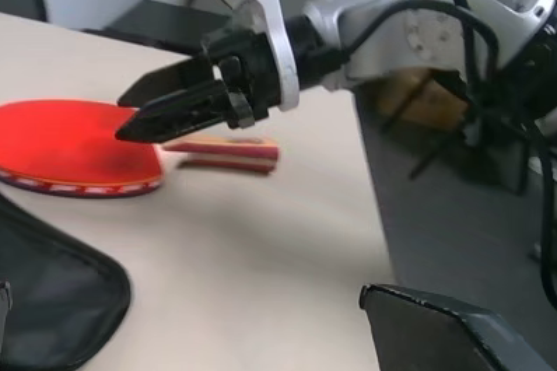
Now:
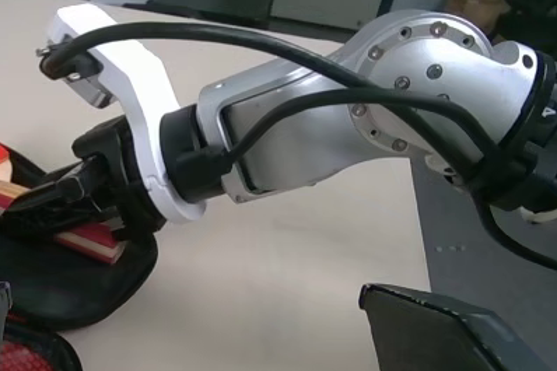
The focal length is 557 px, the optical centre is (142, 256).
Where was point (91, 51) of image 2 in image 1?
moved
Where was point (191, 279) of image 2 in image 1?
[168, 321]
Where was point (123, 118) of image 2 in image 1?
moved
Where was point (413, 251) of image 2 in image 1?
hidden
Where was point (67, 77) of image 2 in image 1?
moved
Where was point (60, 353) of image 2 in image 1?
out of view
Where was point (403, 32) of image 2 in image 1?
moved
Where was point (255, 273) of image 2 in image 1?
[235, 316]
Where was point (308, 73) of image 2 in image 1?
moved
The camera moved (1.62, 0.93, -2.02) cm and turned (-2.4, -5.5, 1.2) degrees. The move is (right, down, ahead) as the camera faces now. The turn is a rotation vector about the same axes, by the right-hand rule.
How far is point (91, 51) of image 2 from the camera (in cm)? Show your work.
Match in image 1: it moved, so can't triangulate
Depth ≈ 24.2 cm
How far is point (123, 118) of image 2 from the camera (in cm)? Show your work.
Match in image 1: it moved, so can't triangulate
Depth ≈ 27.3 cm
